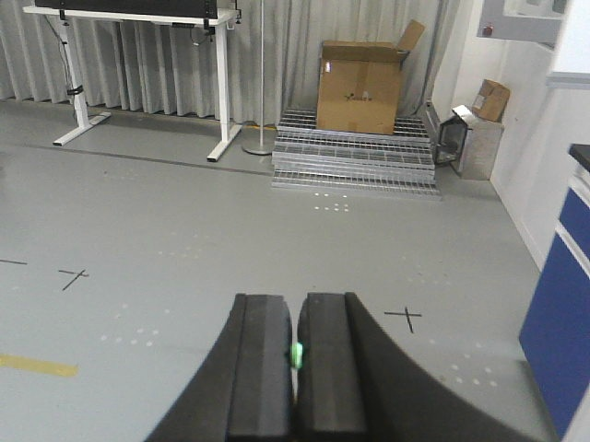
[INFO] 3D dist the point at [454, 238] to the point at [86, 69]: 294 cm
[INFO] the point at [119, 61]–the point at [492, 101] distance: 258 cm
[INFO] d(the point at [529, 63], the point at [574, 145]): 137 cm
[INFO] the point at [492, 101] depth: 263 cm
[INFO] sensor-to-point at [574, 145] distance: 122 cm
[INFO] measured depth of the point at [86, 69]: 349 cm
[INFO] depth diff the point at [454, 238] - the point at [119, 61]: -119 cm
